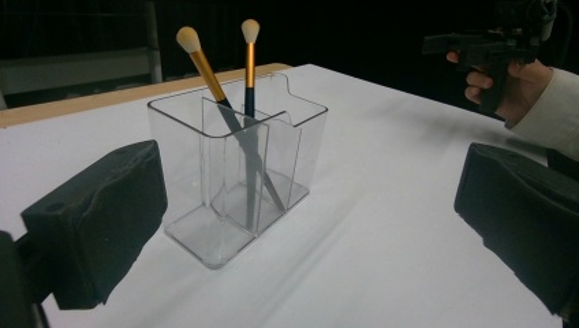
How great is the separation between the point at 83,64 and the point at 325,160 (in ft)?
5.78

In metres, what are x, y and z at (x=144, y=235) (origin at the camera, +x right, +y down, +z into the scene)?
(-0.036, 0.018, 0.074)

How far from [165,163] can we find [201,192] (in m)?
0.03

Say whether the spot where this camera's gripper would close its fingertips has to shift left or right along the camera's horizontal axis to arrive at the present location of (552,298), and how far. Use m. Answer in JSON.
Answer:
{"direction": "right", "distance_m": 0.048}

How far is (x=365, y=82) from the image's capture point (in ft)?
2.23

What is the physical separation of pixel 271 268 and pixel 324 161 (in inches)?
6.54

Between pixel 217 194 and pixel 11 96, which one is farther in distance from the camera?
pixel 11 96

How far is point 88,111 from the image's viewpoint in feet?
1.24

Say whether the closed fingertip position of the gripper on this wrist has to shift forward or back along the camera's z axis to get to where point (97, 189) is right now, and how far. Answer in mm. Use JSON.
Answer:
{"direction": "back", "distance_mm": 54}

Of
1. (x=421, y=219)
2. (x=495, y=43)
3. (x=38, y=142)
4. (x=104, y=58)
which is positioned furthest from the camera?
(x=104, y=58)

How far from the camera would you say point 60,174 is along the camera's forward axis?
264mm

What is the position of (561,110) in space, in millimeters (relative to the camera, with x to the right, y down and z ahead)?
(367, -73, 396)

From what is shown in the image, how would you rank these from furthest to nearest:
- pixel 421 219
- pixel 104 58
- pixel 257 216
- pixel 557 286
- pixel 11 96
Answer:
pixel 104 58, pixel 11 96, pixel 421 219, pixel 257 216, pixel 557 286

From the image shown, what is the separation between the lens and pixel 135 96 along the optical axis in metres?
0.47

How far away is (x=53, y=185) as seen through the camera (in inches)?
9.83

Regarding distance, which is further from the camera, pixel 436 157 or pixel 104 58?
pixel 104 58

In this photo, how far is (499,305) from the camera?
203 mm

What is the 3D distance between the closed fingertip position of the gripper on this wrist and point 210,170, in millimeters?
69

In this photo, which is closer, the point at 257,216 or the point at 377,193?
the point at 257,216

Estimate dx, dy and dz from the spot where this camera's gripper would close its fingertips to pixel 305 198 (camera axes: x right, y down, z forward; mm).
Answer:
(5, 31, 169)

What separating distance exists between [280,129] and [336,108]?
1.097ft

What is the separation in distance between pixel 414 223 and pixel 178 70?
105.16 inches

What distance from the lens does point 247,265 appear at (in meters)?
0.21

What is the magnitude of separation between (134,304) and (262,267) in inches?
3.18

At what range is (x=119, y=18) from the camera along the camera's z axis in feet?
5.44

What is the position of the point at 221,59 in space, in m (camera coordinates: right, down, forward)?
(-0.648, -1.001, 2.827)

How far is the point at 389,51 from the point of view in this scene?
101.7 centimetres
